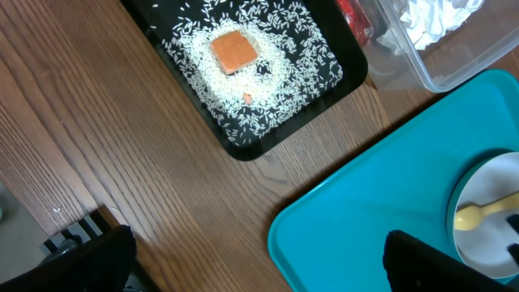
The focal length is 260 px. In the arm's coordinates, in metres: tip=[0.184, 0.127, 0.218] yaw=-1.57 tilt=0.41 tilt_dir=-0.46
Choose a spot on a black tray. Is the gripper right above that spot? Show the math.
Black tray: at (328, 19)
Where the gripper would land: (224, 157)
Gap right in the picture ~ 0.118 m
Gap up in the picture ~ 0.162 m
Picture right, in the arm's axes = (cos(yaw), sin(yaw)) = (cos(-1.57), sin(-1.57)) = (0.001, -1.000)
Picture up, in the arm's axes = (-sin(yaw), cos(yaw)) = (1.000, 0.001)
Move = gap right * picture right + gap up * picture up = 0.118 * (0.001, -1.000) + 0.162 * (1.000, 0.001) = (0.162, -0.118) m
New position = tip + move = (0.184, 0.127) + (0.162, -0.118) = (0.346, 0.009) m
Length of the move = sqrt(0.162**2 + (-0.118)**2) = 0.200 m
Lined up (within 0.02 m)? 0.200 >= 0.02, so no
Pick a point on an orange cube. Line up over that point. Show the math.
Orange cube: at (231, 47)
Where the gripper would land: (224, 157)
Gap right in the picture ~ 0.006 m
Gap up in the picture ~ 0.122 m
Picture right, in the arm's axes = (cos(yaw), sin(yaw)) = (cos(-1.57), sin(-1.57)) = (0.001, -1.000)
Picture up, in the arm's axes = (-sin(yaw), cos(yaw)) = (1.000, 0.001)
Move = gap right * picture right + gap up * picture up = 0.006 * (0.001, -1.000) + 0.122 * (1.000, 0.001) = (0.122, -0.006) m
New position = tip + move = (0.184, 0.127) + (0.122, -0.006) = (0.306, 0.121) m
Length of the move = sqrt(0.122**2 + (-0.006)**2) = 0.122 m
Lined up before the move (within 0.02 m)? 0.122 >= 0.02, so no
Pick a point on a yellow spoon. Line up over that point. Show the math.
Yellow spoon: at (469, 217)
Where the gripper would land: (224, 157)
Gap right in the picture ~ 0.350 m
Gap up in the picture ~ -0.091 m
Picture right, in the arm's axes = (cos(yaw), sin(yaw)) = (cos(-1.57), sin(-1.57)) = (0.001, -1.000)
Picture up, in the arm's axes = (-sin(yaw), cos(yaw)) = (1.000, 0.001)
Move = gap right * picture right + gap up * picture up = 0.350 * (0.001, -1.000) + (-0.091) * (1.000, 0.001) = (-0.091, -0.350) m
New position = tip + move = (0.184, 0.127) + (-0.091, -0.350) = (0.093, -0.223) m
Length of the move = sqrt((-0.091)**2 + (-0.350)**2) = 0.362 m
Lined up before the move (within 0.02 m)? 0.362 >= 0.02, so no
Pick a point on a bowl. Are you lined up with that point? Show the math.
Bowl: at (489, 182)
Where the gripper would land: (224, 157)
Gap right in the picture ~ 0.384 m
Gap up in the picture ~ -0.041 m
Picture right, in the arm's axes = (cos(yaw), sin(yaw)) = (cos(-1.57), sin(-1.57)) = (0.001, -1.000)
Picture up, in the arm's axes = (-sin(yaw), cos(yaw)) = (1.000, 0.001)
Move = gap right * picture right + gap up * picture up = 0.384 * (0.001, -1.000) + (-0.041) * (1.000, 0.001) = (-0.041, -0.384) m
New position = tip + move = (0.184, 0.127) + (-0.041, -0.384) = (0.143, -0.257) m
Length of the move = sqrt((-0.041)**2 + (-0.384)**2) = 0.386 m
Lined up (within 0.02 m)? 0.386 >= 0.02, so no
